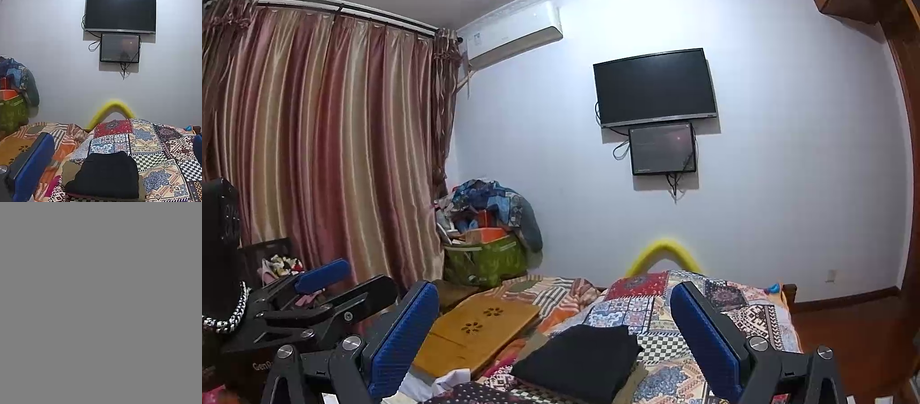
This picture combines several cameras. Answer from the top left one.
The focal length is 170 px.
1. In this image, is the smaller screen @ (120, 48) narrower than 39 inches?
yes
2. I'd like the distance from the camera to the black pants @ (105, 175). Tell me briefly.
That's 21.1 inches.
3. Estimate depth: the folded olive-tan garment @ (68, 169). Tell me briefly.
The camera is 23.8 inches from the folded olive-tan garment @ (68, 169).
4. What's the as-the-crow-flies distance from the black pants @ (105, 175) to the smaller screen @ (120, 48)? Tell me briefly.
Roughly 51.7 inches.
